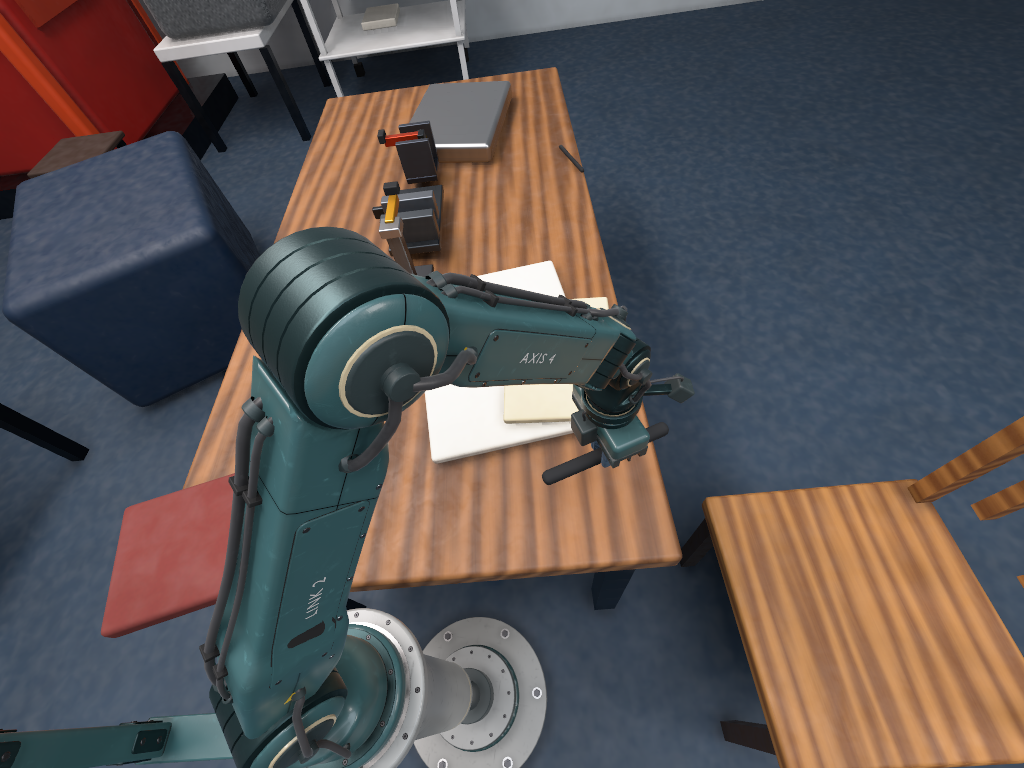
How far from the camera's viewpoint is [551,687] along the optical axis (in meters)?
1.26

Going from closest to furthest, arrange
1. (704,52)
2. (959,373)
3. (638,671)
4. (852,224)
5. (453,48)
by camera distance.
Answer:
(638,671) < (959,373) < (852,224) < (704,52) < (453,48)

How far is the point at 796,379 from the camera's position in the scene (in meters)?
1.72

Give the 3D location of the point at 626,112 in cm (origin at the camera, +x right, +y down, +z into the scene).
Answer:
(73.8, -174.9, 294.6)

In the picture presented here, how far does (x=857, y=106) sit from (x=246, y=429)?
3.71 metres

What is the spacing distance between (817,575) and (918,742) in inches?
11.07

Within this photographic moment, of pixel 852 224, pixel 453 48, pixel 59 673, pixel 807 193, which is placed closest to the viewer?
pixel 59 673

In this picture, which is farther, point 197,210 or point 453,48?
point 453,48

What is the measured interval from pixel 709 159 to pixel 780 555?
233.7 cm

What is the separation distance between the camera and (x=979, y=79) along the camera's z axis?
2744 millimetres

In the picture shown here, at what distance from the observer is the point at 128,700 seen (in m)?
1.35

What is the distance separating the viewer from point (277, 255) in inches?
7.46

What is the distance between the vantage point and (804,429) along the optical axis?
1609 mm

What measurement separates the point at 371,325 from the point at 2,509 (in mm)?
2527

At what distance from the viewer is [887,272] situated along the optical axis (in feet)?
6.47

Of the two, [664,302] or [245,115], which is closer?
[664,302]

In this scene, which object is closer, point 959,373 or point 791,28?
point 959,373

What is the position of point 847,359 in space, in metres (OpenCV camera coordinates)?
(1.284, -0.094, 1.750)

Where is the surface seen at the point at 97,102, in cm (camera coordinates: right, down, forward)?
(-244.3, -165.9, 269.5)

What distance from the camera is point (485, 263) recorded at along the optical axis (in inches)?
45.14

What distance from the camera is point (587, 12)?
12.218ft

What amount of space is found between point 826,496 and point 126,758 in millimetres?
1253

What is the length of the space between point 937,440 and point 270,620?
6.635ft
